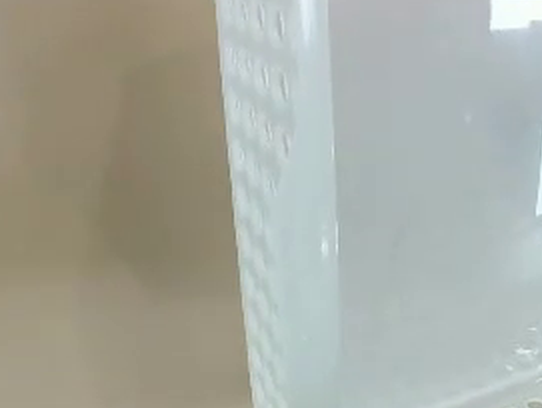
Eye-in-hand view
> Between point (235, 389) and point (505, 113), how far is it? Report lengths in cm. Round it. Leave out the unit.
14
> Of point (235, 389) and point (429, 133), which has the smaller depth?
point (429, 133)
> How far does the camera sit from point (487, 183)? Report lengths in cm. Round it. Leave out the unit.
24
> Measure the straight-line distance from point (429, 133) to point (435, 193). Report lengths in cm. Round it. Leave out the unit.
2
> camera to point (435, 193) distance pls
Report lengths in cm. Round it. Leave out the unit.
23
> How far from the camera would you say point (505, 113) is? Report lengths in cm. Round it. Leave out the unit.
23
